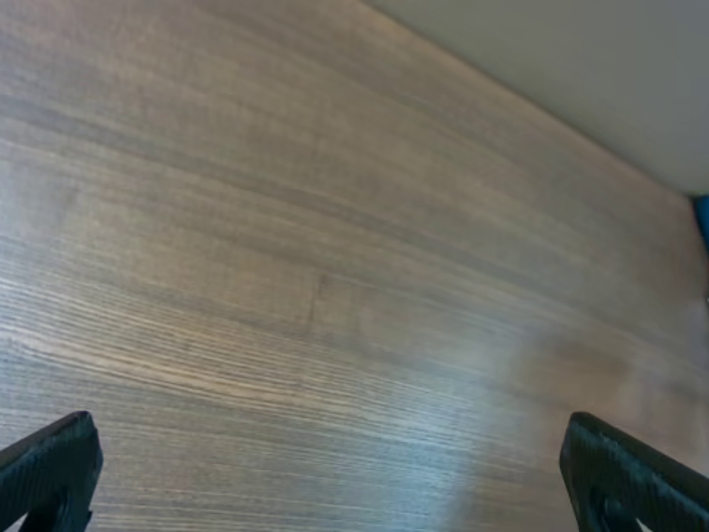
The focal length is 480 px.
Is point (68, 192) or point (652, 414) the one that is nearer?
point (68, 192)

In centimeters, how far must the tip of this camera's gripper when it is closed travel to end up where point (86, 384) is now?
21.0

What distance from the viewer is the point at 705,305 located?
23.90 inches

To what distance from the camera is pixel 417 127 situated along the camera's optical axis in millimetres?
440

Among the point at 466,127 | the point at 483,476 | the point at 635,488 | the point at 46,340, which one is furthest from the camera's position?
the point at 466,127

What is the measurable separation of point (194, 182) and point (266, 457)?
0.596 ft

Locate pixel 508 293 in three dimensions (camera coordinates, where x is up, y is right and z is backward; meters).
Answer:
(-0.025, 0.138, -0.436)

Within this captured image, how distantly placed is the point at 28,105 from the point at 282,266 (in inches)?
7.19

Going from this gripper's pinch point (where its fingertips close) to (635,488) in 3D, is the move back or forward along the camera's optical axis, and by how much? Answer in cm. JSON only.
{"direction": "back", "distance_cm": 2.0}

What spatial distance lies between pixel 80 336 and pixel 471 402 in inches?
10.98

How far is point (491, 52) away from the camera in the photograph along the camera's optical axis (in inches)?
19.36

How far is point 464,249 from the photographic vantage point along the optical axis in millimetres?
423

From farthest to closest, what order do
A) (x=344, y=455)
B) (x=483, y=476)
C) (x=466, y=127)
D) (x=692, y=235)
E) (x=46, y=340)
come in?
(x=692, y=235) > (x=466, y=127) > (x=483, y=476) > (x=344, y=455) > (x=46, y=340)

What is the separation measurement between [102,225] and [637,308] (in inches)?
20.71

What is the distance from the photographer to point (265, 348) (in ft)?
1.00

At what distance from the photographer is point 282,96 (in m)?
0.37

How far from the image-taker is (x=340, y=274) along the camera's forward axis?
0.35 meters

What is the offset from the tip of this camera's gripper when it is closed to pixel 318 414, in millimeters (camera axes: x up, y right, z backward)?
(-63, -19, -216)

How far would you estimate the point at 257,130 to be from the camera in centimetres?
35.3

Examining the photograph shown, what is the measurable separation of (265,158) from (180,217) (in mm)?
80

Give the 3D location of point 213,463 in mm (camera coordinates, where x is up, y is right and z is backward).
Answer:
(-113, -81, -270)

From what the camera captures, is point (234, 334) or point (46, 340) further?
point (234, 334)

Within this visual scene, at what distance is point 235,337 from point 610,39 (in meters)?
0.44

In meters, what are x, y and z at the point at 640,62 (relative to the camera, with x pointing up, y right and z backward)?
(0.201, 0.282, -0.482)

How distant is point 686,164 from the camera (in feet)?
2.02

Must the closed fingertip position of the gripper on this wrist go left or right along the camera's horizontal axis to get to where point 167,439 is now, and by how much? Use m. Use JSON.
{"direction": "left", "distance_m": 0.099}

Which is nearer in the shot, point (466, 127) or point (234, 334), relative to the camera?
point (234, 334)
